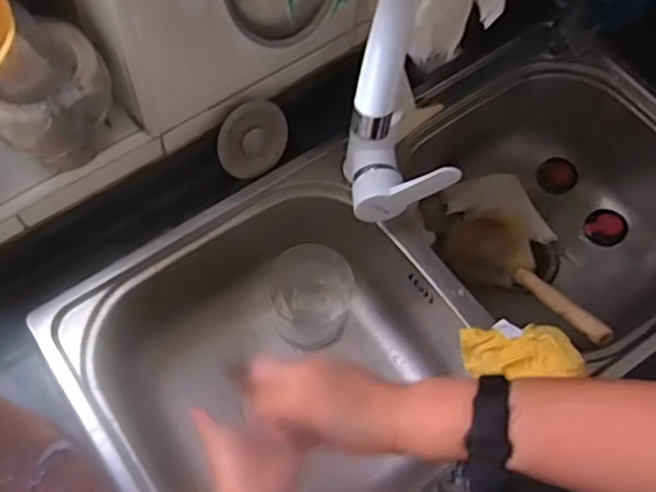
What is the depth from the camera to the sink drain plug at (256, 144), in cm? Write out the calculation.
Edge pixels: (253, 99), (253, 179)
Physical span across the line of sight ≈ 8.9 cm
Span in the image = 179 - 99 = 80 px
Focal length ≈ 590 px
Depth = focal length · physical span / span in the image = 590 · 8.9 / 80 = 65.6 cm
